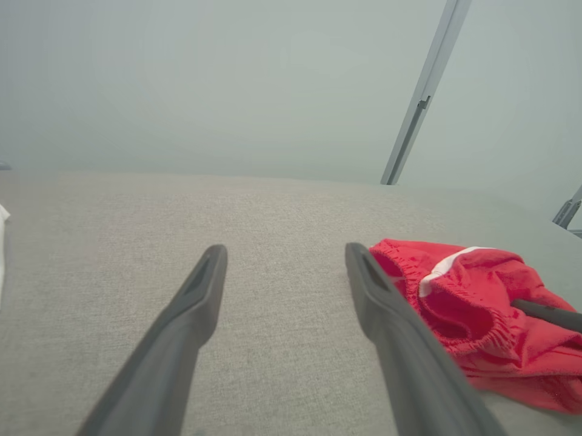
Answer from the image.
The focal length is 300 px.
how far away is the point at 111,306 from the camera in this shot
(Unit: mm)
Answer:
207
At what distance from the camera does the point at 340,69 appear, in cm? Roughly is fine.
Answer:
69
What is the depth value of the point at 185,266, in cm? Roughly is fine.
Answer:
25
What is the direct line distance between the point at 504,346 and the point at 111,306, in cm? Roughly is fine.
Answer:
26
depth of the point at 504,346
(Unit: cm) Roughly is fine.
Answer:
19
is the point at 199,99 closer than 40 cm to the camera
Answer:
no
